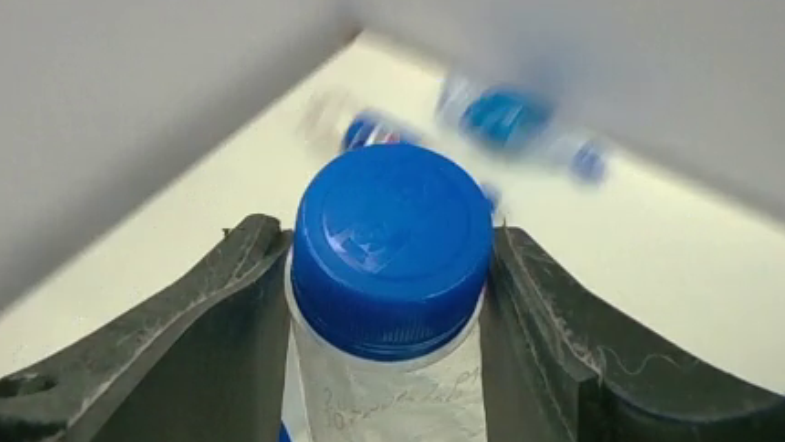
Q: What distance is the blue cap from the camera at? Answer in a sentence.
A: Its depth is about 11.4 cm.
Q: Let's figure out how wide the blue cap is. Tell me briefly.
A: 2.7 cm wide.
